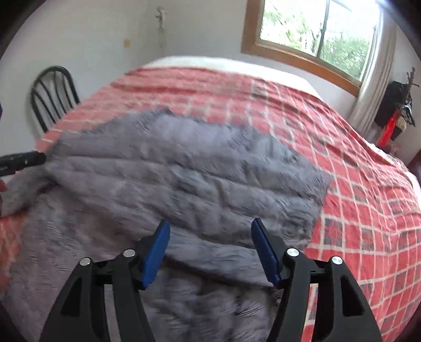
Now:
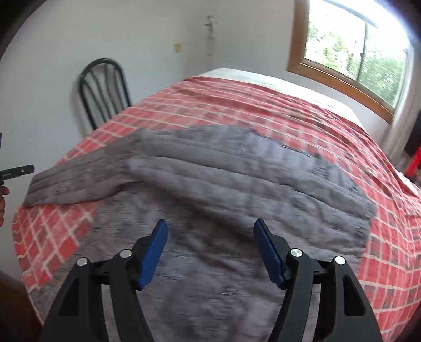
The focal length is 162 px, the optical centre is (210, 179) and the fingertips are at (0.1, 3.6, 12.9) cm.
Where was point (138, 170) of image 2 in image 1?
[50, 172]
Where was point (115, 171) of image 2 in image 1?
[39, 176]
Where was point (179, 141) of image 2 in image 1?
[85, 137]
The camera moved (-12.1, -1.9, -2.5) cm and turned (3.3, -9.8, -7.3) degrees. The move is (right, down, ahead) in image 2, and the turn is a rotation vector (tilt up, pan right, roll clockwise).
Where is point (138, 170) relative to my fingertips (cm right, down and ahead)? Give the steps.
Match in image 1: (50, 172)
Lens distortion: too large to triangulate
Depth ~ 24.7 cm
Right of the camera ~ -12.0 cm
Down from the camera ~ -1.5 cm
Offset = (right, down, depth) - fingertips = (-12.0, -1.5, 24.7) - (0.1, 3.6, 12.9) = (-12.1, -5.1, 11.8) cm
Would closing now pinch that exact spot? no
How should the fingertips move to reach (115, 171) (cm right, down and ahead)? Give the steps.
Match in image 1: (39, 176)
Lens distortion: too large to triangulate
Depth ~ 25.3 cm
Right of the camera ~ -17.0 cm
Down from the camera ~ -1.5 cm
Offset = (right, down, depth) - fingertips = (-17.0, -1.5, 25.3) - (0.1, 3.6, 12.9) = (-17.1, -5.1, 12.4) cm
Would closing now pinch that exact spot? no
